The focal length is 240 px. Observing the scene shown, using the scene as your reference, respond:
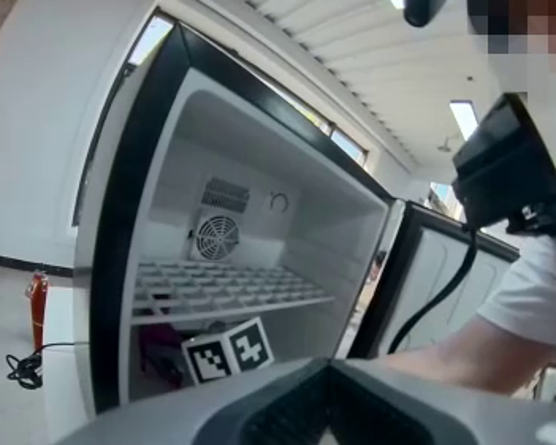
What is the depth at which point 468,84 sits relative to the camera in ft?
5.40

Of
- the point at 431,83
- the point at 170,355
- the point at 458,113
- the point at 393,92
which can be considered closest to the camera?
the point at 170,355

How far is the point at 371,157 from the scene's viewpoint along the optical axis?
3644 millimetres

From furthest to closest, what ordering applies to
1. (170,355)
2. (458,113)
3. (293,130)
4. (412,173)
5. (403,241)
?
(412,173) > (458,113) > (403,241) > (170,355) > (293,130)

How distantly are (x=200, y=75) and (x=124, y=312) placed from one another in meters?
0.16

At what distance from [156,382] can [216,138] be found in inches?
14.54

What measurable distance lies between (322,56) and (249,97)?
9.330ft

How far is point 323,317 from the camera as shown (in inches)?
17.02

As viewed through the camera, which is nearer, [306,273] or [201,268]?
[201,268]

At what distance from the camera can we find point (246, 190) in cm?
43.4

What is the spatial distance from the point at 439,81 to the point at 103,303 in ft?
9.14

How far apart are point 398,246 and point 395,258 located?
0.02 metres

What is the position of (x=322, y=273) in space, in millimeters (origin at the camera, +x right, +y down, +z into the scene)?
(86, 100, 455)

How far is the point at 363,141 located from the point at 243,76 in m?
3.85

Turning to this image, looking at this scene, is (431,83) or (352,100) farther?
(352,100)

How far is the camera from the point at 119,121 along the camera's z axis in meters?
0.13

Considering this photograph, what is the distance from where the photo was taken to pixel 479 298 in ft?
1.09

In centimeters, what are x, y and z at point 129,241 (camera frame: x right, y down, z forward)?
(-9.4, 1.0, 14.2)

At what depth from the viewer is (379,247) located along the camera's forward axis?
39.8cm

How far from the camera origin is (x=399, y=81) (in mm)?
2169

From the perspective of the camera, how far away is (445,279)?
1.140 ft

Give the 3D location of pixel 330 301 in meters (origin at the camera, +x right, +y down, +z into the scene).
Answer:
(0.097, 0.151, 0.430)

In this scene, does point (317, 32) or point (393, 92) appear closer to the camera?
point (317, 32)
